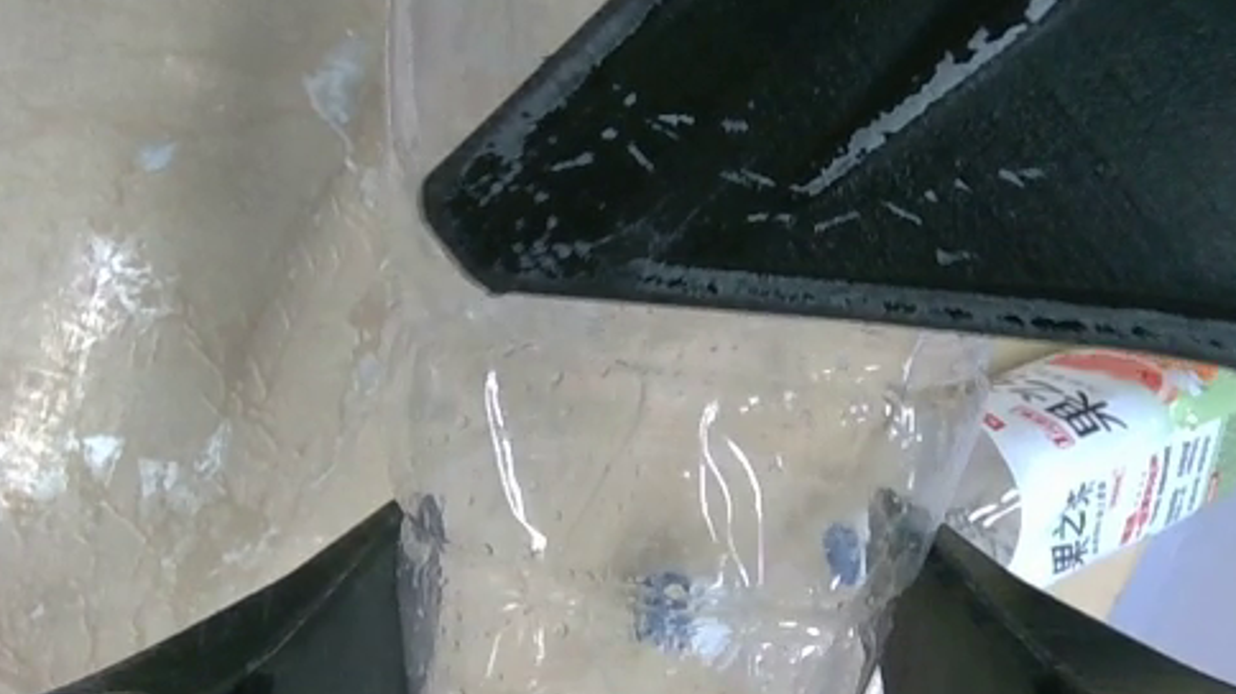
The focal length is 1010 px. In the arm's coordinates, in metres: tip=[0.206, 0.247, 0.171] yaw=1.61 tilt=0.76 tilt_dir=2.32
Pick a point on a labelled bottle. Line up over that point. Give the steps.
Labelled bottle: pixel (1101, 445)
Spot straight below the gripper: (314, 268)
Gap right in the picture ≈ 0.273 m
Gap up in the picture ≈ -0.101 m
Picture right, in the arm's axes = (cos(yaw), sin(yaw)) = (cos(1.61), sin(1.61)) = (-0.039, 0.999)
Picture up, in the arm's axes = (-sin(yaw), cos(yaw)) = (-0.999, -0.039)
Move = gap right · picture right + gap up · picture up = 0.273 · (-0.039, 0.999) + (-0.101) · (-0.999, -0.039) = (0.090, 0.277) m
Goal = tip + move = (0.206, 0.247) + (0.090, 0.277) = (0.296, 0.524) m
Length of the move = √(0.090² + 0.277²) = 0.291 m
Lined up to begin with (within 0.02 m)? 0.291 ≥ 0.02, so no
